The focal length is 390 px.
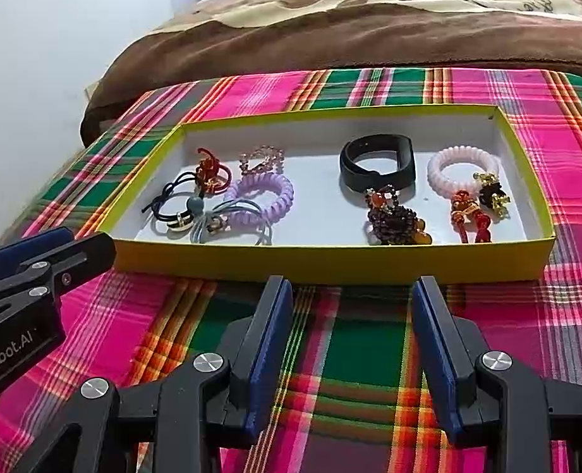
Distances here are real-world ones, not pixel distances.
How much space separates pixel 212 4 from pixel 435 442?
4.012ft

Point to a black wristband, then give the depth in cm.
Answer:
(402, 152), 26.0 cm

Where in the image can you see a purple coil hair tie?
(282, 187)

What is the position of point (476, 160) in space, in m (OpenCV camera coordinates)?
(0.136, -0.055, 0.260)

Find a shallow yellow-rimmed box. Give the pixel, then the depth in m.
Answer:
(339, 264), 0.200 m

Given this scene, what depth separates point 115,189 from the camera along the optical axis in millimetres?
346

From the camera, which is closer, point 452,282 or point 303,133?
point 452,282

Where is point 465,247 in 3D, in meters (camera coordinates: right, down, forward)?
(0.083, 0.007, 0.174)

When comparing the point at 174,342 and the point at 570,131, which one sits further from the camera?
the point at 570,131

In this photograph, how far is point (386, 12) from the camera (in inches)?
31.08

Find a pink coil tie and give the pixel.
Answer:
(437, 171)

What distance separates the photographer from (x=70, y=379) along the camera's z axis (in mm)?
202

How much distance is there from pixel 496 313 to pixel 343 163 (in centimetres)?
14.7

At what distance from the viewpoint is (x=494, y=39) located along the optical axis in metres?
0.620

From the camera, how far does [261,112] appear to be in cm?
39.8

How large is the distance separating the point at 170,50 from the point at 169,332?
0.810 meters

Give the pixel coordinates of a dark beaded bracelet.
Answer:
(396,225)

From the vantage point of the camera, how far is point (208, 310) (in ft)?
0.733

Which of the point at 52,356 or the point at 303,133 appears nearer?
the point at 52,356

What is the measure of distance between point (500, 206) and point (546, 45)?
61.8cm

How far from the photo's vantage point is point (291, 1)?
0.920 metres

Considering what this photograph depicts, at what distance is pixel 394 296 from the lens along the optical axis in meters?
0.203
